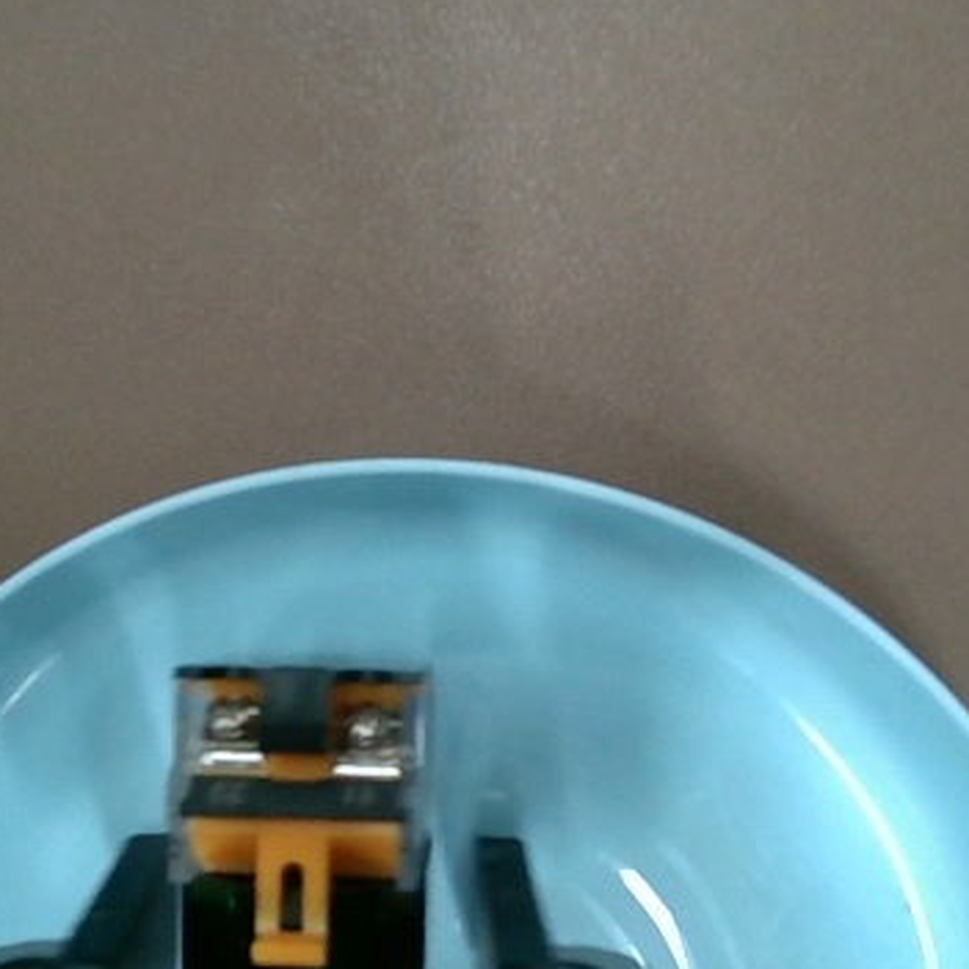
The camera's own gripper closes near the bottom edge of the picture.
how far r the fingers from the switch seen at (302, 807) 49 millimetres
